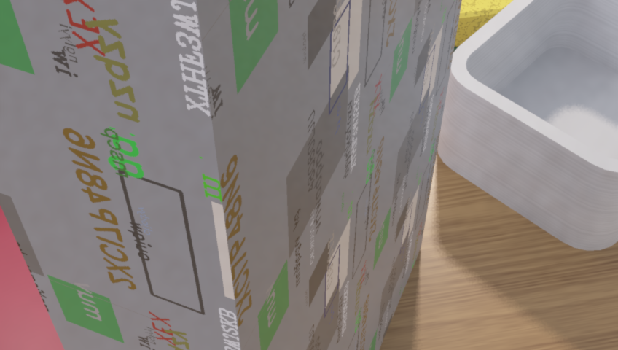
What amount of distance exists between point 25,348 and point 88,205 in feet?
0.93

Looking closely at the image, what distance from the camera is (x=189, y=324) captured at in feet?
0.63

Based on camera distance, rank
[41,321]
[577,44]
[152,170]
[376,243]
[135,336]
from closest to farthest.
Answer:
1. [152,170]
2. [135,336]
3. [376,243]
4. [41,321]
5. [577,44]

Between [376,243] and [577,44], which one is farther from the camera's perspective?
[577,44]

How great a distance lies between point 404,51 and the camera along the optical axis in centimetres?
26.2

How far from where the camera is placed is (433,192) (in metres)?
0.49

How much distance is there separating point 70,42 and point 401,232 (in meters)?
0.25

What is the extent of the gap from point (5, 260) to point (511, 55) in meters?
0.29

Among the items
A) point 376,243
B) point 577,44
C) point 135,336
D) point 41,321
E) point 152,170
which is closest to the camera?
point 152,170

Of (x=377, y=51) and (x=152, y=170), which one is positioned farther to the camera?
(x=377, y=51)

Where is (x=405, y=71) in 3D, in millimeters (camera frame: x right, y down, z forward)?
(29, -31, 274)

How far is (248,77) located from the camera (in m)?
0.14

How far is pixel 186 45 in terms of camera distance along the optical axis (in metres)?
0.13

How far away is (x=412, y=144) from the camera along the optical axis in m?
0.33

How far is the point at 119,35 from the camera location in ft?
0.43

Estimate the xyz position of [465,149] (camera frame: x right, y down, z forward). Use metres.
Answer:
(0.083, -0.013, 0.480)

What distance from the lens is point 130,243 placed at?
0.18 metres

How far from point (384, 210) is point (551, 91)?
25.2cm

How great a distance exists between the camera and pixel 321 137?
202 millimetres

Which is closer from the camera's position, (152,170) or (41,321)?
(152,170)

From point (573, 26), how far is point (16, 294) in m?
0.35

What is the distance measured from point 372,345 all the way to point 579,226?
130 millimetres

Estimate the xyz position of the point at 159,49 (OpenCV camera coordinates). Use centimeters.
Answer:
(-2.1, -1.8, 12.9)
